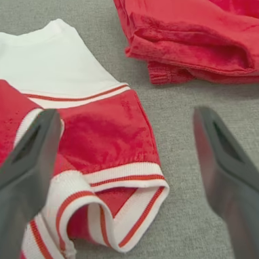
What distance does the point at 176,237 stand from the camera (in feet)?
0.665

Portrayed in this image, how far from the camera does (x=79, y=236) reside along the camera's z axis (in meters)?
0.183

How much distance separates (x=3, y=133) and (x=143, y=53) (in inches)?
4.72

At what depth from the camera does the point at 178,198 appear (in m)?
0.217

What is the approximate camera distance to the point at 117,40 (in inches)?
12.66

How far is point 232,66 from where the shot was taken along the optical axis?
0.834 ft

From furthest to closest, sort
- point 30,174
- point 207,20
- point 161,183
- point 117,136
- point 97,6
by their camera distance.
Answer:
point 97,6, point 207,20, point 117,136, point 161,183, point 30,174

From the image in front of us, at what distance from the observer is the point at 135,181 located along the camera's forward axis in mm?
206

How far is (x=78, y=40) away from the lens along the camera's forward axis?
30.9cm

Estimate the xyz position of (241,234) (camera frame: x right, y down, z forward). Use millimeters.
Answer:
(24, 23, 76)

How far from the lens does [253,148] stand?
0.242 m

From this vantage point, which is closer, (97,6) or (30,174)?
(30,174)

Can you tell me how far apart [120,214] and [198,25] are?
0.487 feet

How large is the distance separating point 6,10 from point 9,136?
0.794 ft

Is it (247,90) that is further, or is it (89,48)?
(89,48)

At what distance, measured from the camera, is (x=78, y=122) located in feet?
0.743

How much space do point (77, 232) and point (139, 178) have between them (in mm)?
48

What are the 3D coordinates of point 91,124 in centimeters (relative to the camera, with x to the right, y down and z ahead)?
(-2.6, -0.4, 22.7)

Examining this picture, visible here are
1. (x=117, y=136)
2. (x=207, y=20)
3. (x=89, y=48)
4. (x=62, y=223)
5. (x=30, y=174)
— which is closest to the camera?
(x=30, y=174)

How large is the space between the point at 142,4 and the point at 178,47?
55mm

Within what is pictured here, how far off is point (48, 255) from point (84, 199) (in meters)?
0.036

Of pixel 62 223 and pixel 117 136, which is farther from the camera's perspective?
pixel 117 136

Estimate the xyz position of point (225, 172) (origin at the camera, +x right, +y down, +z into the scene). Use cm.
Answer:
(2.4, 1.0, 8.5)
